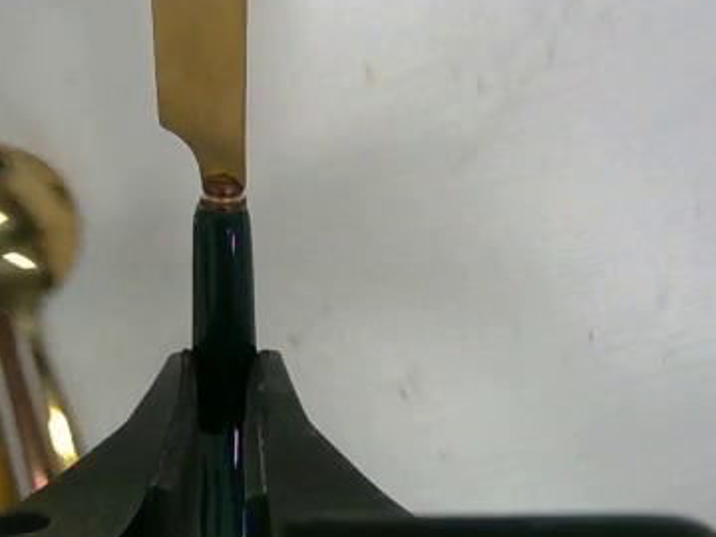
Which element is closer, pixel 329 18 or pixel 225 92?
pixel 225 92

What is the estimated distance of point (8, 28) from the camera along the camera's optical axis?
190mm

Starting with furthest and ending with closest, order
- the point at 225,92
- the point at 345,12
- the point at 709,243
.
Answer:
the point at 709,243 > the point at 345,12 > the point at 225,92

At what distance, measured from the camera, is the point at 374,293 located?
0.215m

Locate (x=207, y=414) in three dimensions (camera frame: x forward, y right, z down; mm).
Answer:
(107, -21, 20)

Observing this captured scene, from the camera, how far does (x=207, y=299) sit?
0.134 meters

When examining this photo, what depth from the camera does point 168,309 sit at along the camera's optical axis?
0.213 meters

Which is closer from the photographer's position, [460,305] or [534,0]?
[534,0]

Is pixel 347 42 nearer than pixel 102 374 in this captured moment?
Yes

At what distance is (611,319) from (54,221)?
151 mm

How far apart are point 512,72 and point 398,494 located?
0.399ft

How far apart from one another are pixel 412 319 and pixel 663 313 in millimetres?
66

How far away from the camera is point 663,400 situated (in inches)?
8.98

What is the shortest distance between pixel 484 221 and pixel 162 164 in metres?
0.086

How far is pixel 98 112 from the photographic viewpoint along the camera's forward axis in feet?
0.647

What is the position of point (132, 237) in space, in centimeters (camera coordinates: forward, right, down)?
(20.7, -6.1, -0.8)

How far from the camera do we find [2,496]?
225 millimetres

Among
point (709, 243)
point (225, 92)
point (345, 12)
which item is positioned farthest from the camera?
point (709, 243)

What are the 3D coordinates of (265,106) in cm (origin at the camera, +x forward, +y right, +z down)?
(19.9, -2.4, -4.1)

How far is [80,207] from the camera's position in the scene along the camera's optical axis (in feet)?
0.668

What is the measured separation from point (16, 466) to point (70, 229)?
7.6 cm

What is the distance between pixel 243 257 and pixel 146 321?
0.291ft

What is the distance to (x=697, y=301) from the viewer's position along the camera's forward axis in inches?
8.68
